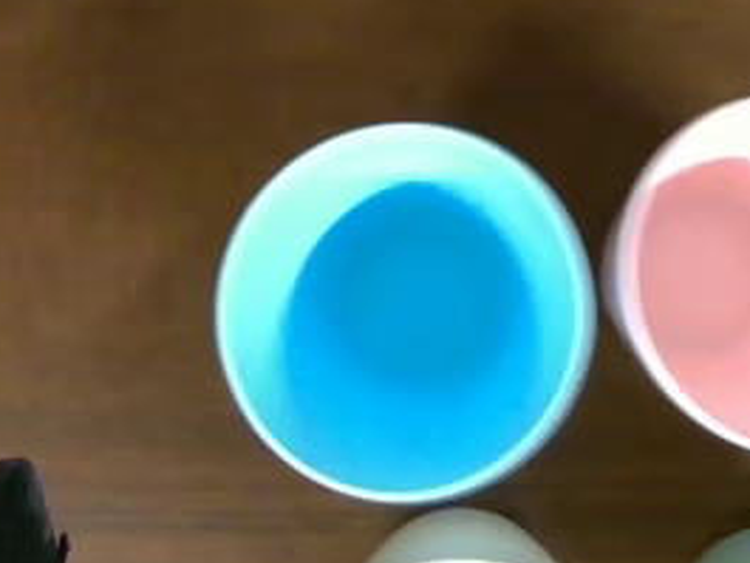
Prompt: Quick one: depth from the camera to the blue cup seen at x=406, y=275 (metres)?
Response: 0.277 metres

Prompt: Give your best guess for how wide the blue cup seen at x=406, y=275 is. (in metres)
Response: 0.078 metres

